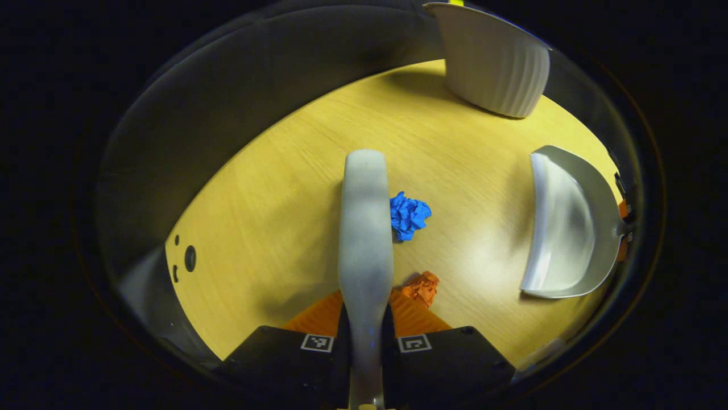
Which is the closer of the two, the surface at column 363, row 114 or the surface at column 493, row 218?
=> surface at column 493, row 218
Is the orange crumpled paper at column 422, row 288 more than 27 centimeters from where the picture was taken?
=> no
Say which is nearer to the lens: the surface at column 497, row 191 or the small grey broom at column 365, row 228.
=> small grey broom at column 365, row 228
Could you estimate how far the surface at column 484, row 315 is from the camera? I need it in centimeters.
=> 11.4
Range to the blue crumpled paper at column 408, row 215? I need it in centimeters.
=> 14.6
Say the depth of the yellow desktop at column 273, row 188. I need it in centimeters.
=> 20.1
